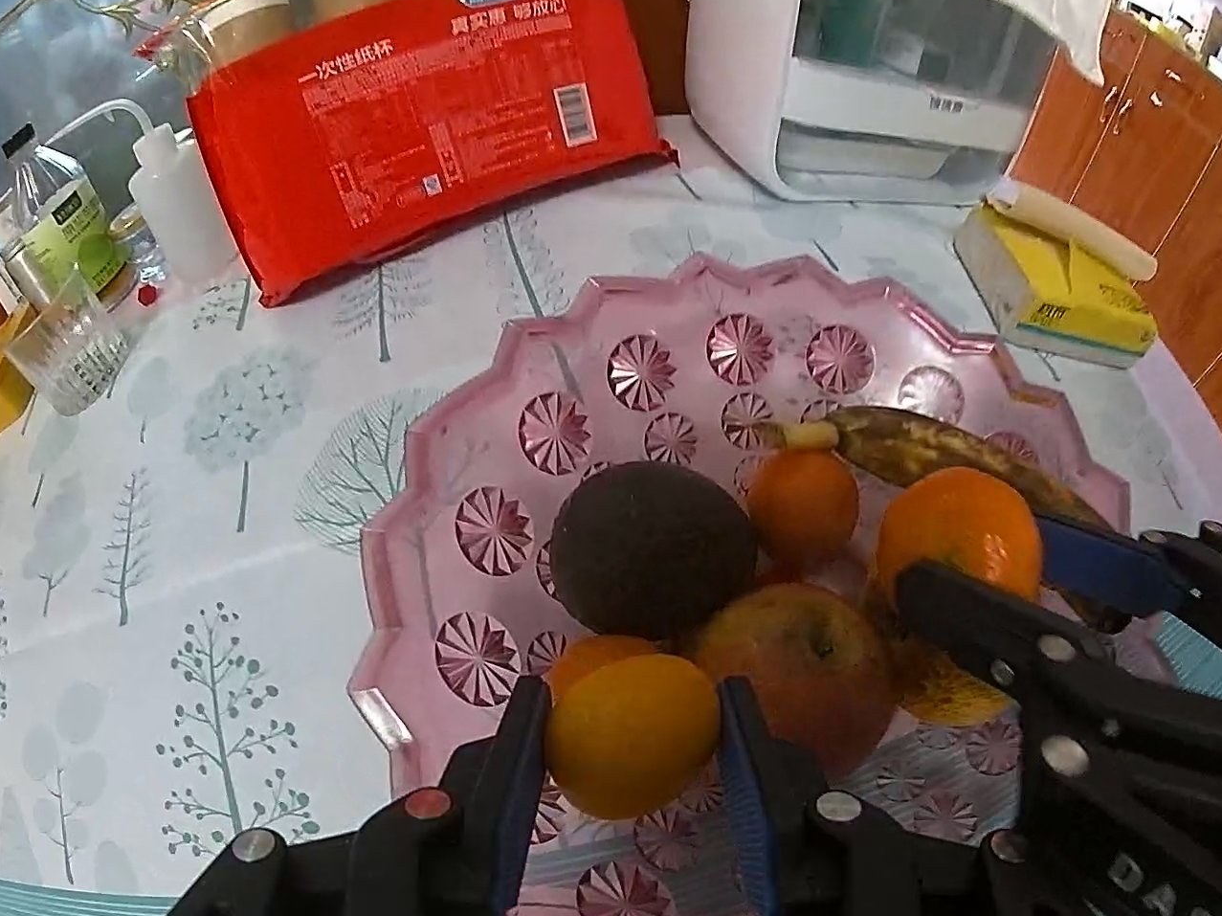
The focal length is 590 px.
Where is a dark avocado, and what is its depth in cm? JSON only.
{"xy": [650, 549], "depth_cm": 16.6}
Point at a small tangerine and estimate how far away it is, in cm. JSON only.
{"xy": [803, 500], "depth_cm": 19.8}
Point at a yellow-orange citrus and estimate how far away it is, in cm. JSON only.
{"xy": [632, 733], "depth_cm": 10.0}
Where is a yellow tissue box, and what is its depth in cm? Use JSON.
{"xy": [1056, 290], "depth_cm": 26.1}
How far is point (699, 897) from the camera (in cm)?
14.8
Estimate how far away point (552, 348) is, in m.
0.201
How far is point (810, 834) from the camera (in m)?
0.072
